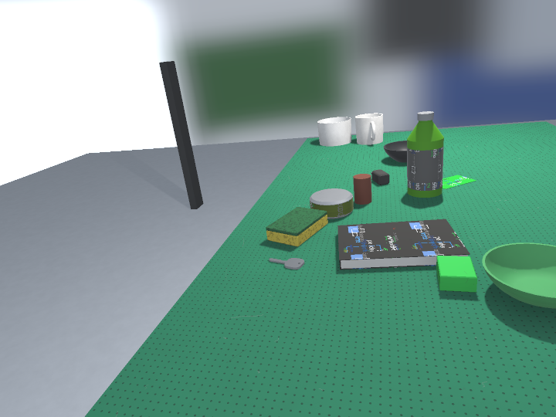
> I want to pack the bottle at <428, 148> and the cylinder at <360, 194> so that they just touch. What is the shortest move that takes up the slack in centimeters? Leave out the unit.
8.0
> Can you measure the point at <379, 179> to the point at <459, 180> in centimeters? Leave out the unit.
17.0
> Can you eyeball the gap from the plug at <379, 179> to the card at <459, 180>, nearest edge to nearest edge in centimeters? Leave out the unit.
8.2
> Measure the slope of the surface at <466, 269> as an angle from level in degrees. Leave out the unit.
0
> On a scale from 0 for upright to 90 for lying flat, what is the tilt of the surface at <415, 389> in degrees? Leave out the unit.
90
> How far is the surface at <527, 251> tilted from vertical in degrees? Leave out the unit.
29
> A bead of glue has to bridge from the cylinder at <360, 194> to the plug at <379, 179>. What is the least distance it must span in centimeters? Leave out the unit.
8.4
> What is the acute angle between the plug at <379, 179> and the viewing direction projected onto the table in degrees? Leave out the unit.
7
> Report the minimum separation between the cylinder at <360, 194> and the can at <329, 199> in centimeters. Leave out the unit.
1.8
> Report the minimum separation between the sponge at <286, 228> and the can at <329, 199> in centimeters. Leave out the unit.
1.3
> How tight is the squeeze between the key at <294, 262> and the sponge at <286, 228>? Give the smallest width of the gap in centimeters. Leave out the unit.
4.2
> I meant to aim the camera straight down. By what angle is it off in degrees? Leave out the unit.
69
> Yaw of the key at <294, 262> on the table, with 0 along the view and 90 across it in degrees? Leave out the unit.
58
